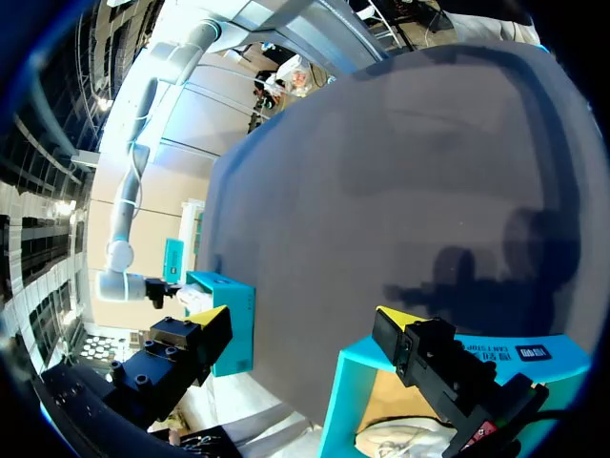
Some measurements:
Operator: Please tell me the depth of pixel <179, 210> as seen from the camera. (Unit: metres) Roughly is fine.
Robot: roughly 2.0 m
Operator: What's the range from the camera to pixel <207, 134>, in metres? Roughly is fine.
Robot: roughly 2.0 m
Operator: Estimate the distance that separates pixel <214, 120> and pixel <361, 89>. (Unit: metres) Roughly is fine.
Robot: roughly 2.4 m
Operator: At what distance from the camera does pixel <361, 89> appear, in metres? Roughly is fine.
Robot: roughly 0.4 m
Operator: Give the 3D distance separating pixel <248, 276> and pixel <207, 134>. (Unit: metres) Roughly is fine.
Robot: roughly 2.2 m
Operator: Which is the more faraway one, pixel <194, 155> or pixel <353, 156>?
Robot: pixel <194, 155>
